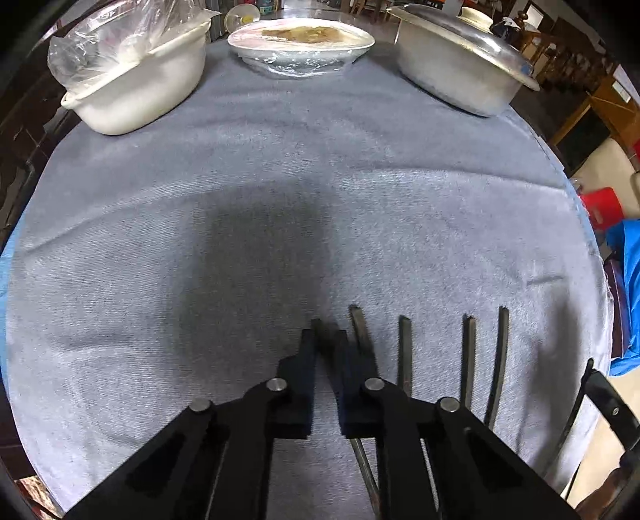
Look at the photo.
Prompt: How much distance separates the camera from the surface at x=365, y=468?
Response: I'd say 10.3 centimetres.

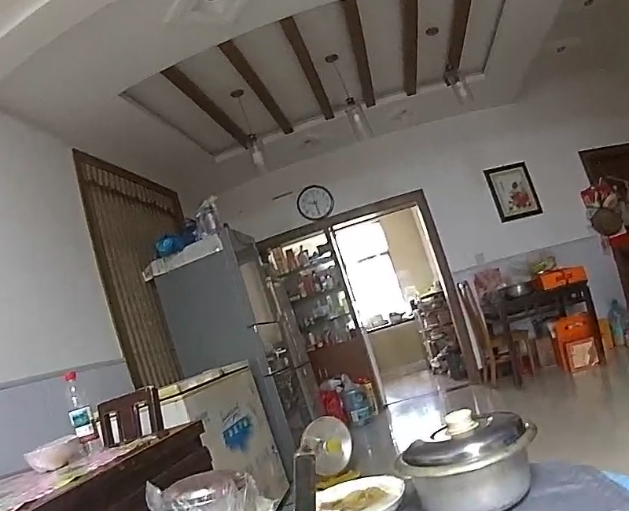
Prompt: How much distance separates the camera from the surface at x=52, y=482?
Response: I'd say 77.6 centimetres.

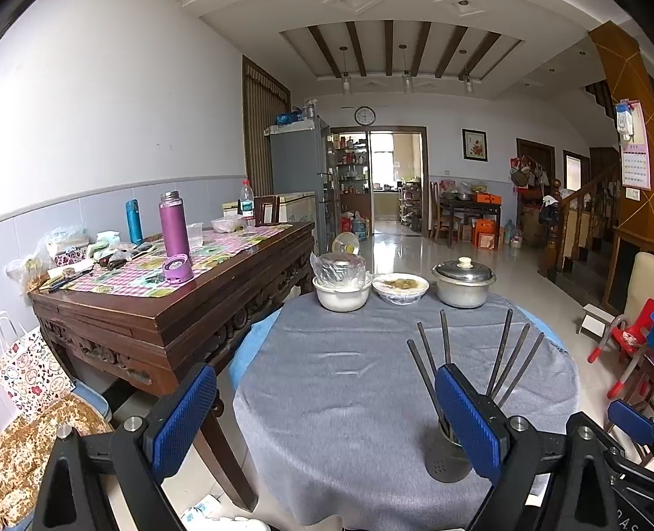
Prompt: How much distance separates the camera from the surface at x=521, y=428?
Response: I'd say 6.2 centimetres.

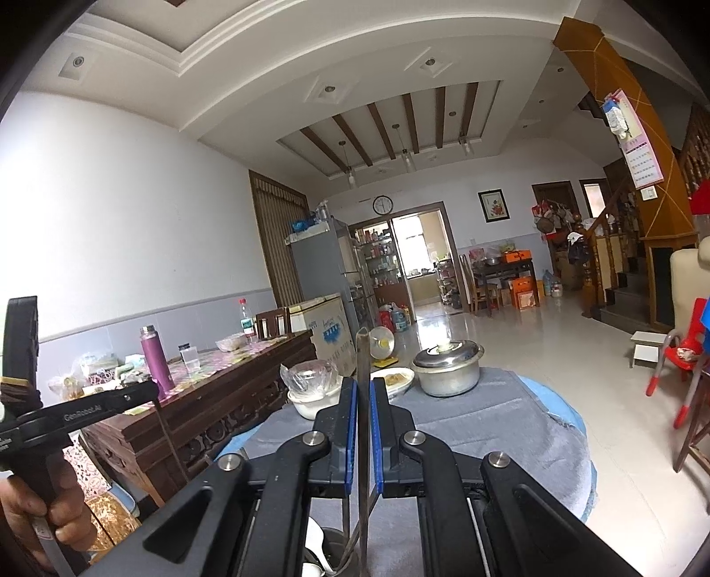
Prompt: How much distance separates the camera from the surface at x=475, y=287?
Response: I'd say 443.9 centimetres.

